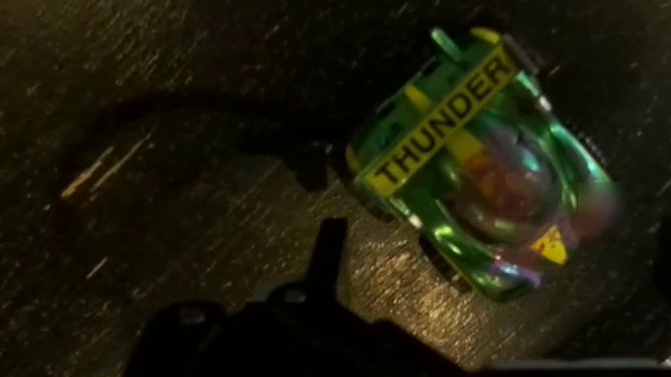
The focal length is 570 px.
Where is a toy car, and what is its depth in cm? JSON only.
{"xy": [471, 157], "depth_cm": 14.1}
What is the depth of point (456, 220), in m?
0.150
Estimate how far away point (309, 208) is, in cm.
18.9
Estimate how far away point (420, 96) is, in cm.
14.5
